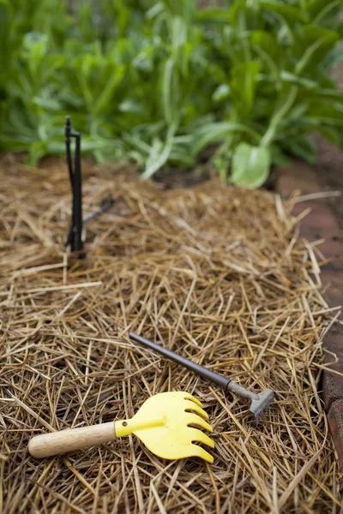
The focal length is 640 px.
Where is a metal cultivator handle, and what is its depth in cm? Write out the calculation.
Pixel: (214, 378)
Edges: (129, 333), (267, 405)
Size in pixels = √((267 − 129)² + (405 − 333)²) = 156 px
True size ≈ 18.7 cm
Distance from the camera = focal length × true size / size in pixels = 640 × 18.7 / 156 = 76.7 cm
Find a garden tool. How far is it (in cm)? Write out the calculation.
Pixel: (147, 424)
Edges: (28, 445), (207, 422)
Size in pixels = √((207 − 28)² + (445 − 422)²) = 180 px
True size ≈ 19.7 cm
Distance from the camera = focal length × true size / size in pixels = 640 × 19.7 / 180 = 70.0 cm
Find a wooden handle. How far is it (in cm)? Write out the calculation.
Pixel: (71, 439)
Edges: (28, 449), (115, 430)
Size in pixels = √((115 − 28)² + (449 − 430)²) = 89 px
True size ≈ 9.6 cm
Distance from the camera = focal length × true size / size in pixels = 640 × 9.6 / 89 = 69.0 cm
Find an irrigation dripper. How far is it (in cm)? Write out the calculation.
Pixel: (78, 191)
Edges: (68, 116), (81, 251)
Size in pixels = √((81 − 68)² + (251 − 116)²) = 136 px
True size ≈ 21.0 cm
Distance from the camera = focal length × true size / size in pixels = 640 × 21.0 / 136 = 98.8 cm
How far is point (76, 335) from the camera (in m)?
0.85
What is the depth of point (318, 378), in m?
0.81
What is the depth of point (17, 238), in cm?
109.3
